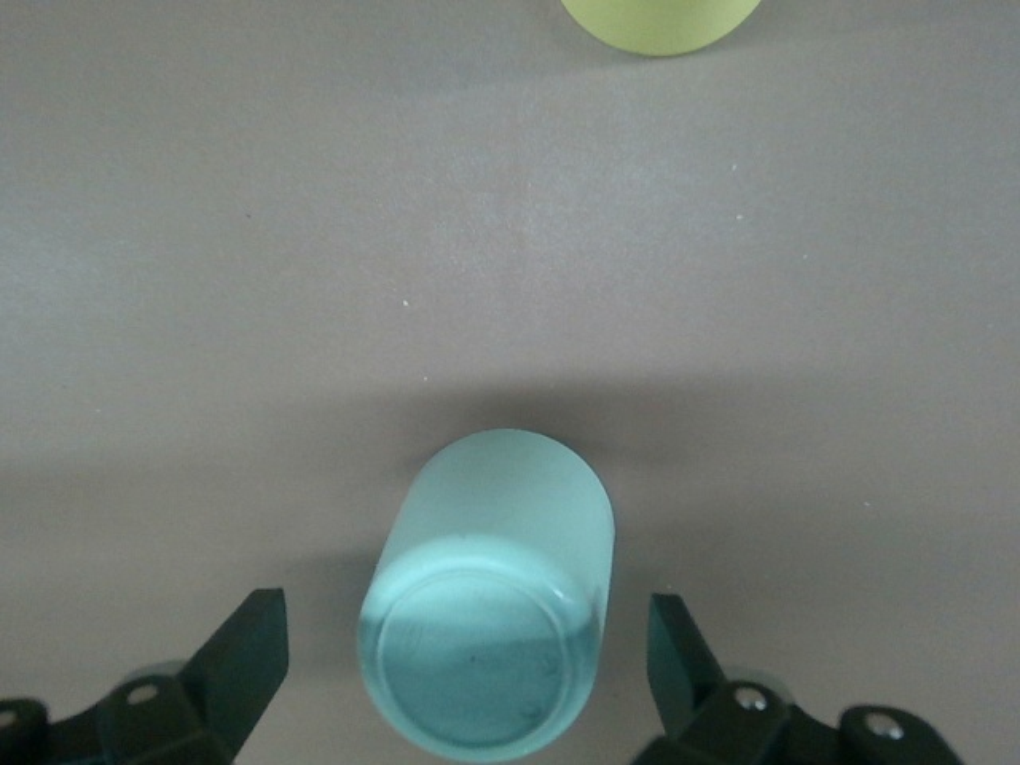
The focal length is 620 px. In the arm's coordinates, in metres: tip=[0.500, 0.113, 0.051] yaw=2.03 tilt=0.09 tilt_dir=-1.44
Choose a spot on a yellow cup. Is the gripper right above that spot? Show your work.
Yellow cup: at (649, 27)
Where the gripper would land: (473, 609)
Gap right in the picture ≈ 0.052 m
Gap up in the picture ≈ 0.163 m
Picture right, in the arm's axes = (cos(yaw), sin(yaw)) = (cos(2.03), sin(2.03)) = (-0.443, 0.896)
Picture up, in the arm's axes = (-sin(yaw), cos(yaw)) = (-0.896, -0.443)
Move = gap right × picture right + gap up × picture up = 0.052 × (-0.443, 0.896) + 0.163 × (-0.896, -0.443) = (-0.169, -0.026) m
Goal = tip + move = (0.500, 0.113) + (-0.169, -0.026) = (0.331, 0.087) m
Length of the move = √((-0.169)² + (-0.026)²) = 0.171 m
Lined up (within 0.02 m)? 0.171 ≥ 0.02, so no
